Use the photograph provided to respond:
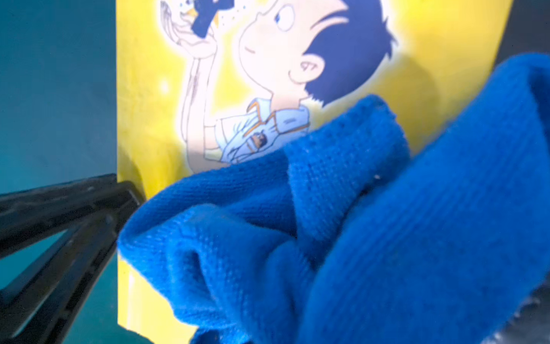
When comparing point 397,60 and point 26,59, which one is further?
point 26,59

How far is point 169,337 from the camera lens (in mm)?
150

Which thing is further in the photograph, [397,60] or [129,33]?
[129,33]

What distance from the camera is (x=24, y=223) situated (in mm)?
104

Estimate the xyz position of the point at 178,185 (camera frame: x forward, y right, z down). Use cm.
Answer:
(9.8, -3.5, 0.4)

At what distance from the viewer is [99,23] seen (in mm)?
142

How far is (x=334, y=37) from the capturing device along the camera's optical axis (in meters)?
0.083

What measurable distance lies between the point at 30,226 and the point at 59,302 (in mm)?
33

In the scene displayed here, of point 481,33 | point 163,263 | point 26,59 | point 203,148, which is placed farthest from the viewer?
point 26,59

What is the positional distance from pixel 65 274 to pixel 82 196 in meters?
0.032

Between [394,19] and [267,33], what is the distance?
4.4cm

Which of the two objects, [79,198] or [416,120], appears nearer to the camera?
[416,120]

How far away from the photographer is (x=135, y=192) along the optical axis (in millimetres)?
132

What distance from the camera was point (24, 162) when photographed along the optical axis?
0.192 meters

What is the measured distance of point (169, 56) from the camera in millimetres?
111

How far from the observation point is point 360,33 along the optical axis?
7.9cm

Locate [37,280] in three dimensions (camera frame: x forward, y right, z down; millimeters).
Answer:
(112, -93, 40)

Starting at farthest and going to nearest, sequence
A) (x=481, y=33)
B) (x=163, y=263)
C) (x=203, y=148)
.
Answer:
(x=203, y=148) → (x=163, y=263) → (x=481, y=33)

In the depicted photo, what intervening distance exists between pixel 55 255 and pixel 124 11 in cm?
10.2

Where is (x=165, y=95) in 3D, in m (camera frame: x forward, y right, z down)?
(0.116, -0.047, -0.032)

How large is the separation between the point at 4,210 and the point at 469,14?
0.169 meters

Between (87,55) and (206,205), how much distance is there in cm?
12.1

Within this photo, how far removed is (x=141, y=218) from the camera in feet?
0.326
